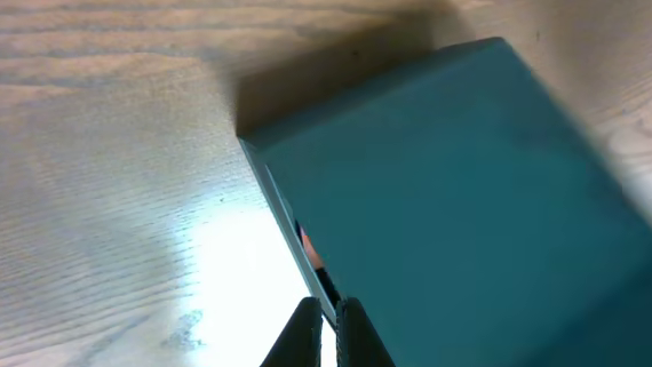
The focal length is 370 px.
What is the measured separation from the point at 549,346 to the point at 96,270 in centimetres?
31.2

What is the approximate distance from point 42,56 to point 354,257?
9.51 inches

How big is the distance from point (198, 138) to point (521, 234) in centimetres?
23.8

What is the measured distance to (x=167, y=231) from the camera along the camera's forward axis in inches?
11.78

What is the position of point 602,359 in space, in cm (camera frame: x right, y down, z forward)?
(15.0, 9.6, 19.6)

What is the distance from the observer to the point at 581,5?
407mm

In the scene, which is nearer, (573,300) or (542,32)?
(573,300)

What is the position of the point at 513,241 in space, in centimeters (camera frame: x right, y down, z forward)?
(11.1, 3.4, 21.7)

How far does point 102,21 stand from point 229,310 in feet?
0.811

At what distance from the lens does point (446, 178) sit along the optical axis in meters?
0.231

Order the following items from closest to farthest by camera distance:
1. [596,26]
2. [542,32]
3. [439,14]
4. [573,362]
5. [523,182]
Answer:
[573,362], [523,182], [439,14], [542,32], [596,26]

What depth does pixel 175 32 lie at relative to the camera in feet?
0.889

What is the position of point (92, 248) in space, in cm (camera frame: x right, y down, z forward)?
(-17.7, 4.9, 28.2)

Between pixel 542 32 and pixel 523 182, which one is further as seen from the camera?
pixel 542 32

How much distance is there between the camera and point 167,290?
30.9 centimetres

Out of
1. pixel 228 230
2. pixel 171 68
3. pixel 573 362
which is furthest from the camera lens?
pixel 228 230

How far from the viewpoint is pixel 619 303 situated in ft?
0.696

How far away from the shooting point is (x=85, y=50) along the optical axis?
0.254 m

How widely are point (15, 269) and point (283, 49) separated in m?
0.255

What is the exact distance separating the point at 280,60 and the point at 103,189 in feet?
0.549

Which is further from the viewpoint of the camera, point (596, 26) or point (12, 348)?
point (596, 26)

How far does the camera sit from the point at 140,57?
26.6 centimetres

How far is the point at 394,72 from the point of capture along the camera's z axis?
12.20 inches
